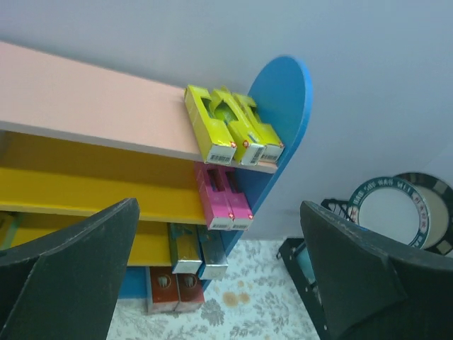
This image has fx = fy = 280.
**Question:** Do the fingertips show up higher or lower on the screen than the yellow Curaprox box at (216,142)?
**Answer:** lower

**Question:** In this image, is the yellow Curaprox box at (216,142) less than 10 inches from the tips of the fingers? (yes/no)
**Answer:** yes

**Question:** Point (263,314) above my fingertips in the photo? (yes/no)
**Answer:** no

